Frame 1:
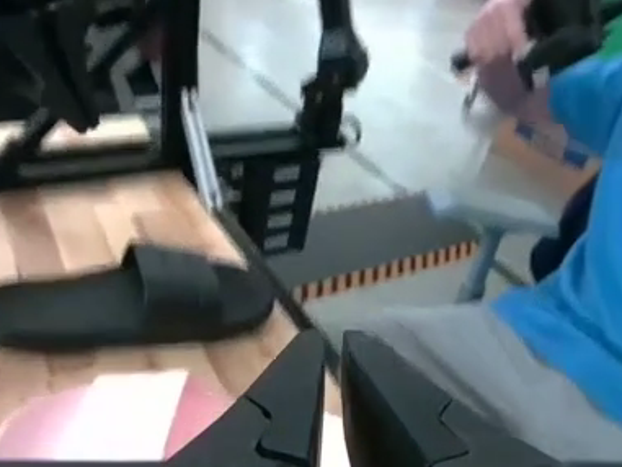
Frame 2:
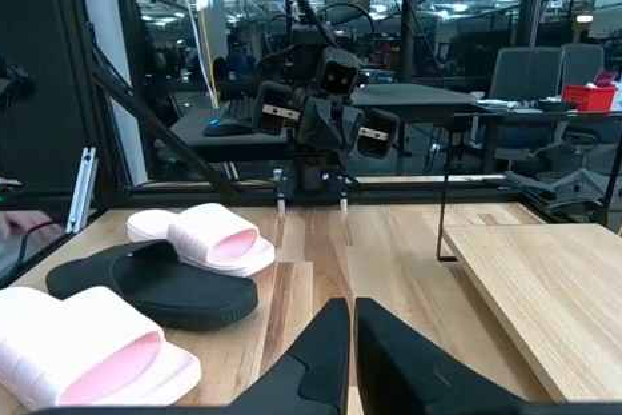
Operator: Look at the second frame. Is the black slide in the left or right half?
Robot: left
